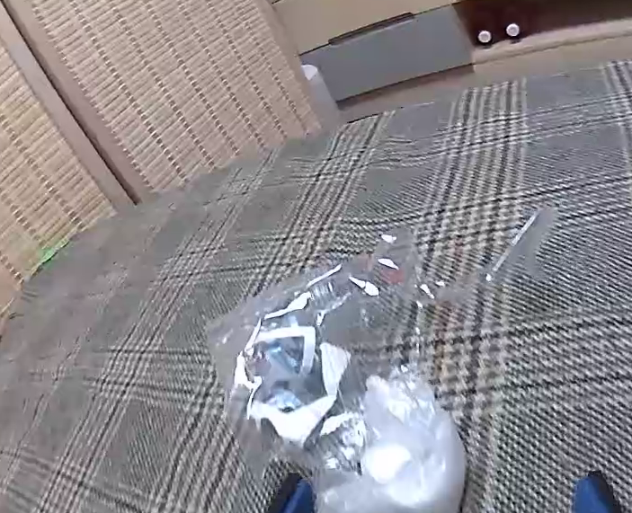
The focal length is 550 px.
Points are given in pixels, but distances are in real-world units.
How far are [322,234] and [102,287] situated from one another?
0.870ft

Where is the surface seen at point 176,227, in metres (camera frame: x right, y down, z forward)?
(-0.135, -0.030, 0.526)

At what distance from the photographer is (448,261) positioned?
285 millimetres

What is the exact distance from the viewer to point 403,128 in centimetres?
44.5

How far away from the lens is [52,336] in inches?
19.94

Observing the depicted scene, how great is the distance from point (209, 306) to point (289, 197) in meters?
0.118

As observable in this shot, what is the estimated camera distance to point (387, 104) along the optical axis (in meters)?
1.564

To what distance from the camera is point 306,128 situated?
1.150 meters

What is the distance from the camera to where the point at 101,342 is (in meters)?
0.428

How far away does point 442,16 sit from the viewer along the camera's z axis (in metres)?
1.347

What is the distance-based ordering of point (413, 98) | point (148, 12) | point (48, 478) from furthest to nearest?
point (413, 98) > point (148, 12) > point (48, 478)

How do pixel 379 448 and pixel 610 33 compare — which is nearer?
pixel 379 448

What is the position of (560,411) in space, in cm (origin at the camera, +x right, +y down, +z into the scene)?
(9.0, 5.6, 18.5)

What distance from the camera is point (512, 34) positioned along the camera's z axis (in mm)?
1369

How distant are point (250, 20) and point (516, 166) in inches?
33.55

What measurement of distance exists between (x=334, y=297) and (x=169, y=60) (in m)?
0.764

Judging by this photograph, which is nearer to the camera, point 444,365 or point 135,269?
point 444,365

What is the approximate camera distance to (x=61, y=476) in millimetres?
321

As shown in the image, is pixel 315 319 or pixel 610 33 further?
pixel 610 33

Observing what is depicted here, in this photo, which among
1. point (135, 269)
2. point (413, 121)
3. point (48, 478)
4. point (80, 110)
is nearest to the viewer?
point (48, 478)

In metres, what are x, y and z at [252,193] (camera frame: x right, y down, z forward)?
(-0.058, -0.056, 0.493)

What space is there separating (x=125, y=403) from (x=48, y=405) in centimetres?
11.5

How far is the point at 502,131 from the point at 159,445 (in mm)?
301
